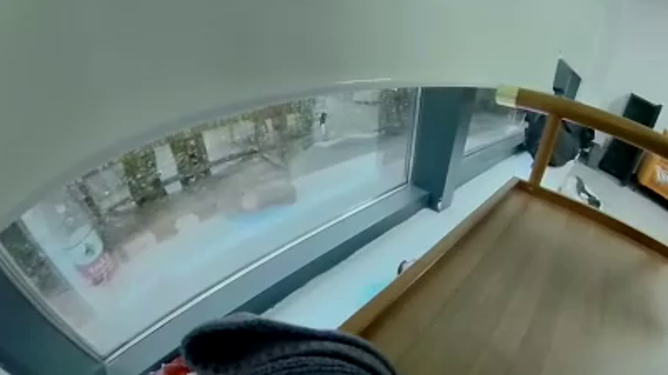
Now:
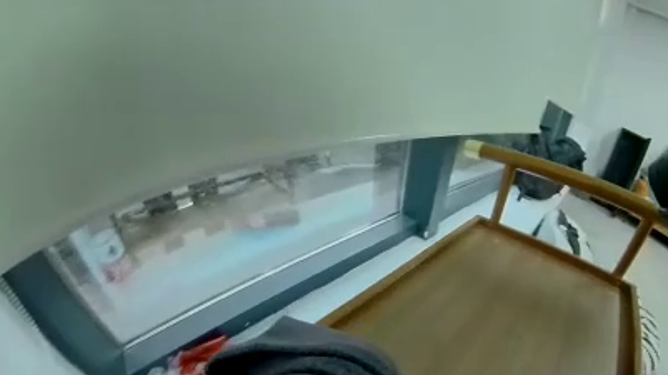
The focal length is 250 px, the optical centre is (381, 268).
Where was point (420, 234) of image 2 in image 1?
[433, 205]
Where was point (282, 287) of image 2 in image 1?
[282, 274]
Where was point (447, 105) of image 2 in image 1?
[464, 53]
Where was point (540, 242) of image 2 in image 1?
[590, 209]
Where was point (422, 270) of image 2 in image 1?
[465, 244]
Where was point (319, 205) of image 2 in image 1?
[318, 180]
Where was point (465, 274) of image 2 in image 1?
[514, 249]
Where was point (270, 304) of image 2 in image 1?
[270, 294]
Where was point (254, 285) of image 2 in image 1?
[250, 274]
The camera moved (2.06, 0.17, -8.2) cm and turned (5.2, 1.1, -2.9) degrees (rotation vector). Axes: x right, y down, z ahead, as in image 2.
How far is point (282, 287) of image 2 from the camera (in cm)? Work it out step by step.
Same point in image 1: (282, 274)
Lens distortion: small
With the camera's turn undone = (282, 274) rotated by (-5.2, -1.1, 2.9) degrees = (275, 292)
Parallax in x = 275 - 282 = -7 px, too small to triangulate
Depth ≈ 56.9 cm
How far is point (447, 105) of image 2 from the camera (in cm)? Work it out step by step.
Same point in image 1: (464, 53)
Lens distortion: too large to triangulate
Depth ≈ 49.6 cm
